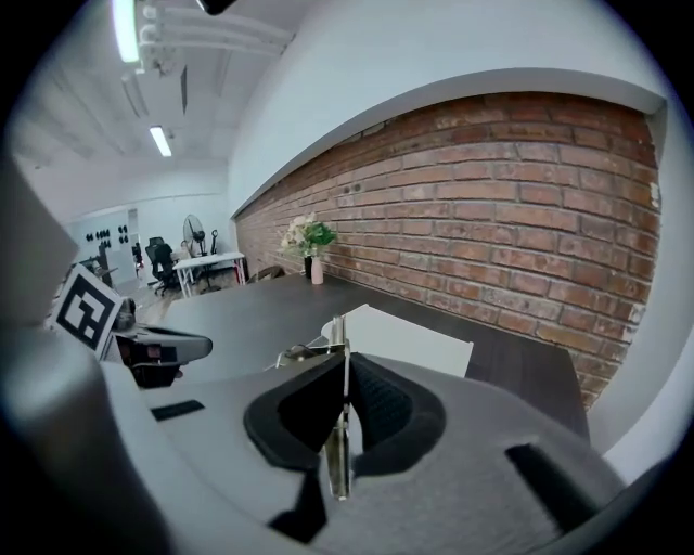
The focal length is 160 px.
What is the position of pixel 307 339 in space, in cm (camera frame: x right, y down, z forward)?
(-10.2, 16.7, 38.2)

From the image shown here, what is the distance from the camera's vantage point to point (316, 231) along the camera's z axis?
69.9 centimetres

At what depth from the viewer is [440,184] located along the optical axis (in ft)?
1.431

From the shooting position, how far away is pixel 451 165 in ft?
1.298

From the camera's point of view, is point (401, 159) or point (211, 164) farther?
point (211, 164)

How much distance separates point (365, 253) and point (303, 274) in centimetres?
42.2

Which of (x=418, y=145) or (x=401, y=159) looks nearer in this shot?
(x=418, y=145)

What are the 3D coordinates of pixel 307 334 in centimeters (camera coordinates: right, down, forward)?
(-10.6, 16.1, 40.2)

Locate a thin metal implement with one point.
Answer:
(336,455)

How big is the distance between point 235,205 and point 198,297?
107.87 inches

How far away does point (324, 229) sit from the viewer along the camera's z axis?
71.7cm

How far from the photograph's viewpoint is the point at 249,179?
1561mm

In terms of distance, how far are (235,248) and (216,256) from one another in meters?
2.622

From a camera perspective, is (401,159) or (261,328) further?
(401,159)

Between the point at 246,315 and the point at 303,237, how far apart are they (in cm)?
37.9

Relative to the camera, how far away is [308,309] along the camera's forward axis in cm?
53.3

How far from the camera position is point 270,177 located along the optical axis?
3.513 ft

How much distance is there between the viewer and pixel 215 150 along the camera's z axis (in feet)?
8.948
